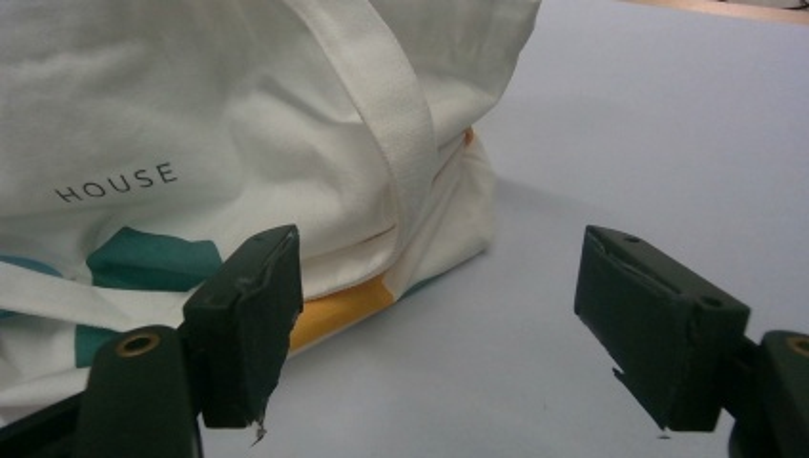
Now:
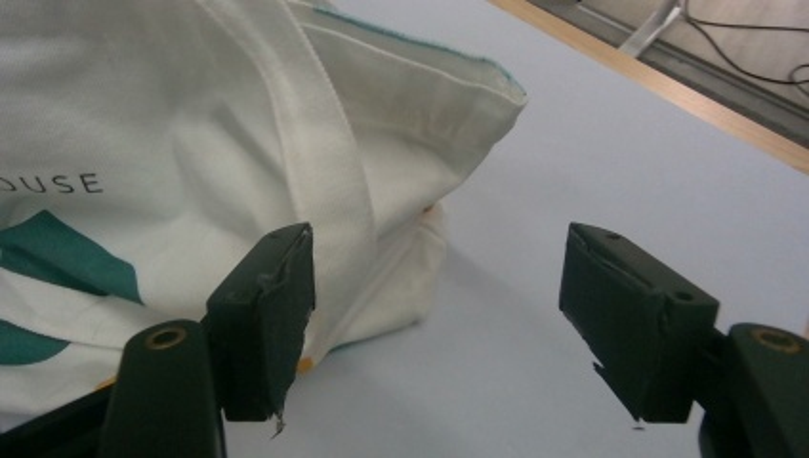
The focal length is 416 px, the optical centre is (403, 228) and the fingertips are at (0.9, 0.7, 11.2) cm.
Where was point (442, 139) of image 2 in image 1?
[469, 61]
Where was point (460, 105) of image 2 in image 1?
[480, 18]
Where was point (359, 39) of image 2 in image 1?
out of view
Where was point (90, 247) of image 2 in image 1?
[169, 240]
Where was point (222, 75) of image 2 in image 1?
[262, 50]
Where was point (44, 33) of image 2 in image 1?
[113, 39]
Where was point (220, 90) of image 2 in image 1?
[261, 66]
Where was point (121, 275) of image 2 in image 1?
[202, 252]
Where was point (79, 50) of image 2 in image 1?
[141, 50]
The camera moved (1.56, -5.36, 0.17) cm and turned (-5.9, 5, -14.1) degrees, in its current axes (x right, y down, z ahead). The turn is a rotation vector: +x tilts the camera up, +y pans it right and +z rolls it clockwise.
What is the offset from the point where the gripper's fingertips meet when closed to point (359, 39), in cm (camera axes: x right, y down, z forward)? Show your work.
In image 1: out of view, so can't triangulate
Depth ~ 15.4 cm
Right of the camera = (x - centre x) * depth / focal length = (359 - 403) * 15.4 / 416 = -1.6 cm
Down from the camera = (y - centre y) * depth / focal length = (39 - 228) * 15.4 / 416 = -7.0 cm
From the fingertips = (right, down, depth) - fingertips = (-1.6, -7.0, 15.4) - (0.9, 0.7, 11.2) = (-2.5, -7.7, 4.2) cm
Is that point where the fingertips would close? no
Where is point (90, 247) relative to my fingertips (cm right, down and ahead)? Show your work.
In image 1: (169, 240)
Lens distortion: small
Corrected for the turn = (169, 240) rotated by (5.9, -5, 14.1) degrees = (126, 131)
Disparity in y = 131 - 247 = -116 px
Pixels from centre = 131 - 228 = -97 px
Depth = (focal length * move down - pixels from centre * move ahead) / disparity = (416 * (-5.36) - (-97) * 0.17) / (-116) = (-2229.76 - (-16.49)) / (-116) = -2213.27 / (-116) = 19.1 cm
Right of the camera = (x - centre x) * depth / focal length = (90 - 403) * 19.1 / 416 = -14.4 cm
Down from the camera = (y - centre y) * depth / focal length = (247 - 228) * 19.1 / 416 = 0.9 cm
From the fingertips = (right, down, depth) - fingertips = (-14.4, 0.9, 19.1) - (0.9, 0.7, 11.2) = (-15.3, 0.2, 7.9) cm
Is that point where the fingertips would close? no
